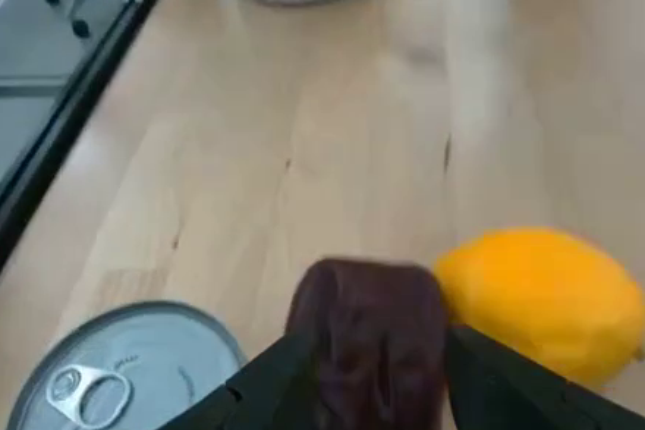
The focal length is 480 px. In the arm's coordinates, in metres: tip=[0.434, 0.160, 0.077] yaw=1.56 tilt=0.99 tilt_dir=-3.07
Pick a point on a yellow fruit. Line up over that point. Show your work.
Yellow fruit: at (540, 291)
Going straight down, the gripper lands at: (390, 395)
Gap right in the picture ~ 0.052 m
Gap up in the picture ~ 0.037 m
Picture right, in the arm's axes = (cos(yaw), sin(yaw)) = (cos(1.56), sin(1.56)) = (0.011, 1.000)
Picture up, in the arm's axes = (-sin(yaw), cos(yaw)) = (-1.000, 0.011)
Move = gap right * picture right + gap up * picture up = 0.052 * (0.011, 1.000) + 0.037 * (-1.000, 0.011) = (-0.036, 0.052) m
Target = tip + move = (0.434, 0.160) + (-0.036, 0.052) = (0.398, 0.212) m
Length of the move = sqrt((-0.036)**2 + 0.052**2) = 0.063 m
Lined up before the move (within 0.02 m)? 0.063 >= 0.02, so no
